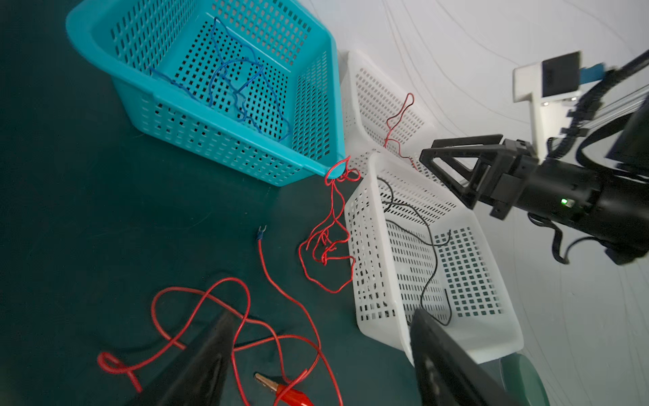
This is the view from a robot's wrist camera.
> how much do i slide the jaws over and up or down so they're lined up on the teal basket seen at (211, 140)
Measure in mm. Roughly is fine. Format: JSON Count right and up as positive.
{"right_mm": -116, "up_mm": 27}
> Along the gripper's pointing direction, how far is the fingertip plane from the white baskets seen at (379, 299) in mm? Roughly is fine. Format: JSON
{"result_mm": 138}
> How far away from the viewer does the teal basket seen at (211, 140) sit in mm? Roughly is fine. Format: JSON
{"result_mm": 248}
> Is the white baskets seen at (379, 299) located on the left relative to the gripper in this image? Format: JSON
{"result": false}
